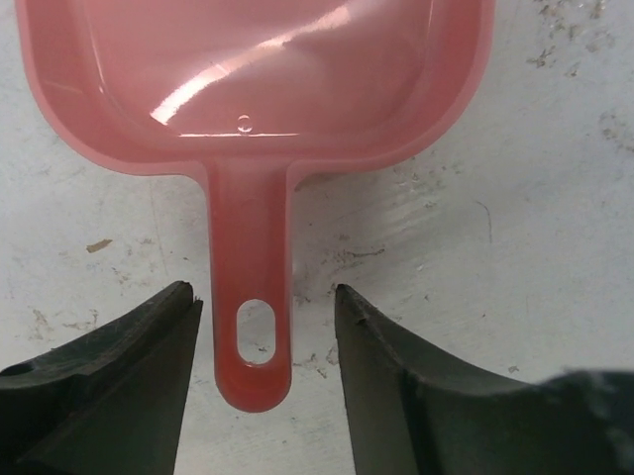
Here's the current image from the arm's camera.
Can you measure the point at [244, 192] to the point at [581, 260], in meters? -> 0.132 m
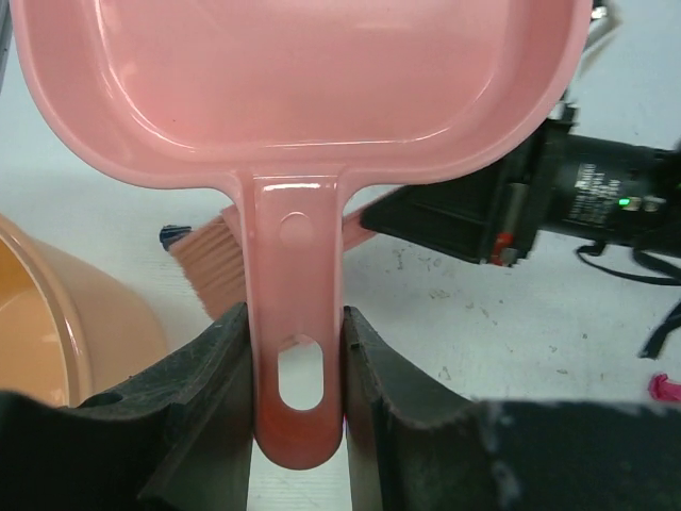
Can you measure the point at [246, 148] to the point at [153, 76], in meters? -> 0.035 m
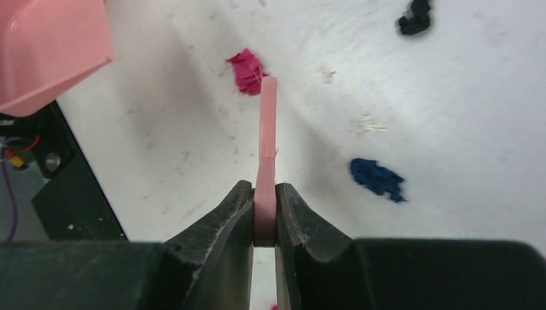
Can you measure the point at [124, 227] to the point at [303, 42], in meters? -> 0.351 m
